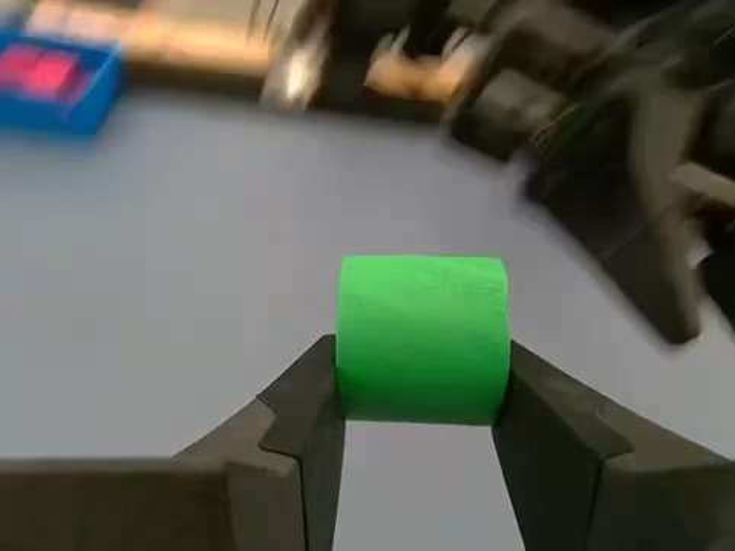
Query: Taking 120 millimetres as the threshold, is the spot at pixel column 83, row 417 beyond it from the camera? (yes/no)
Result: Yes
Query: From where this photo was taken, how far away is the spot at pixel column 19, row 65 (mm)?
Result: About 437 millimetres
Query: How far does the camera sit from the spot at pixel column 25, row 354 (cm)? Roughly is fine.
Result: About 29 centimetres
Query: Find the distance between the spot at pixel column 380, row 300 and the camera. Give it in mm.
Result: About 88 millimetres
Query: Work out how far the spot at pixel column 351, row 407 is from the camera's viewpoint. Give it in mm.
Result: About 92 millimetres
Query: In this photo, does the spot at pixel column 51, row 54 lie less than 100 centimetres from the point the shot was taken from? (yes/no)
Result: Yes
